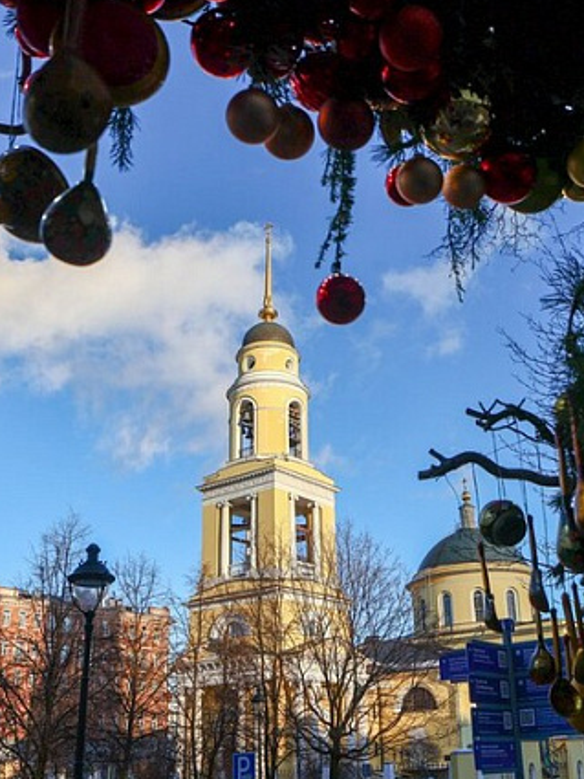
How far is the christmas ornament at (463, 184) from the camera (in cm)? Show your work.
Endpoints: (464, 163), (464, 210)
Physical span ≈ 13.5 cm
Span in the image = 210 - 163 = 47 px
Focal length ≈ 860 px
Distance from the camera = focal length × physical span / span in the image = 860 × 13.5 / 47 = 247.0 cm
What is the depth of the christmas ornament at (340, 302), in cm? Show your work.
Endpoints: (340, 272), (340, 326)
Physical span ≈ 16.9 cm
Span in the image = 326 - 272 = 54 px
Distance from the camera = focal length × physical span / span in the image = 860 × 16.9 / 54 = 269.1 cm
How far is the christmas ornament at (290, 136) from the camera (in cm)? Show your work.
Endpoints: (301, 109), (281, 160)
Physical span ≈ 14.5 cm
Span in the image = √((301 - 281)² + (160 - 109)²) = 55 px
Distance from the camera = focal length × physical span / span in the image = 860 × 14.5 / 55 = 226.7 cm
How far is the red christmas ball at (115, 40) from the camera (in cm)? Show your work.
Endpoints: (116, 0), (116, 91)
Physical span ≈ 16.0 cm
Span in the image = 91 - 0 = 91 px
Distance from the camera = focal length × physical span / span in the image = 860 × 16.0 / 91 = 151.2 cm
